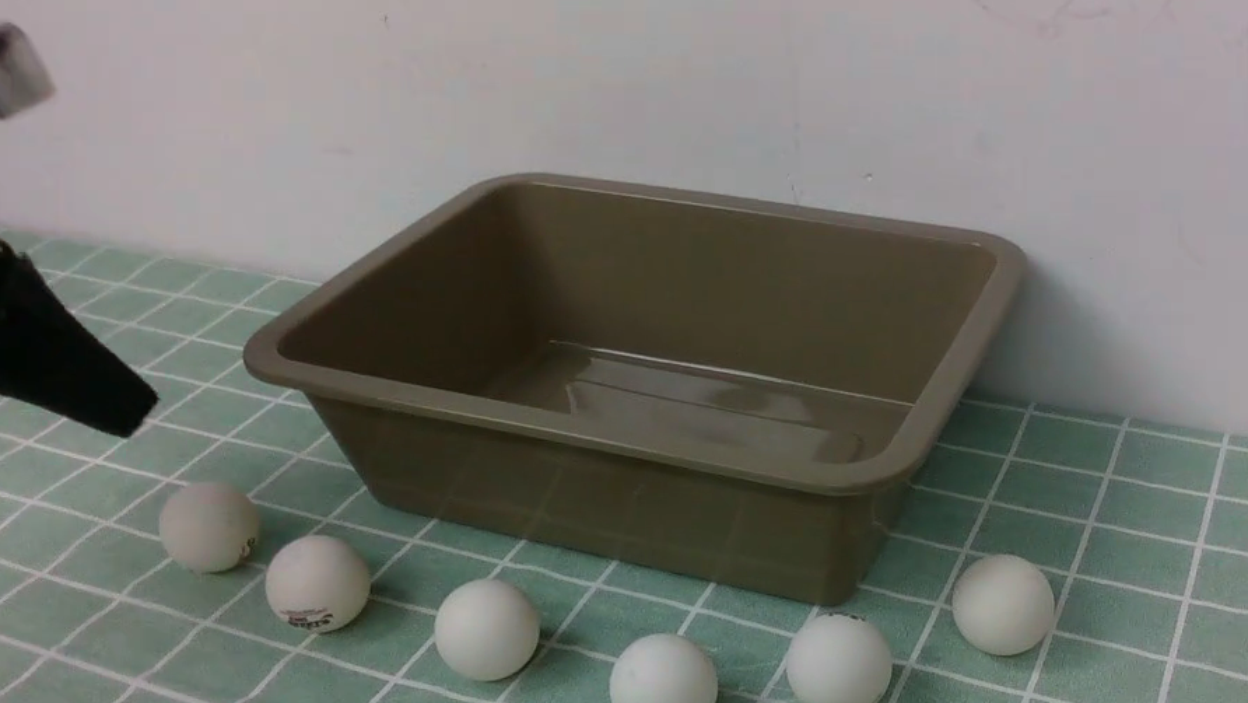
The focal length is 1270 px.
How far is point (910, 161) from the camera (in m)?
0.623
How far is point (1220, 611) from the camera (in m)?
0.531
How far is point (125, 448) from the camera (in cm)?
67.2
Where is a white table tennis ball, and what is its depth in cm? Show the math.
Position in the image: (1003, 602)
Opposite edges: (968, 569), (1040, 642)
Apparent size = √((1040 - 968)² + (642 - 569)²) = 103 px
Physical size ≈ 4.0 cm
Distance from the camera = focal length · physical size / apparent size = 1270 · 4.0 / 103 = 49.3 cm
